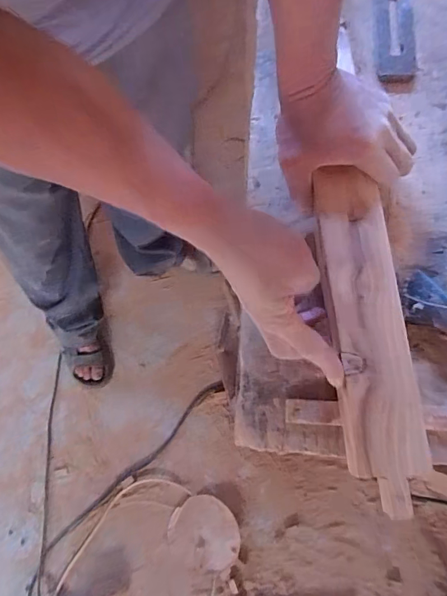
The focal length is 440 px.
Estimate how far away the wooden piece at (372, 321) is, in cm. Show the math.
Endpoints: (341, 167), (398, 518)
Physical span ≈ 30.9 cm
Span in the image = √((398 − 341)² + (518 − 167)²) = 356 px
Distance from the camera = focal length × physical span ÷ span in the image = 440 × 30.9 ÷ 356 = 38.2 cm
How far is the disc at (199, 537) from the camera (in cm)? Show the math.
Endpoints: (204, 494), (204, 570)
Physical span ≈ 17.6 cm
Span in the image = 570 − 494 = 76 px
Distance from the camera = focal length × physical span ÷ span in the image = 440 × 17.6 ÷ 76 = 101.9 cm
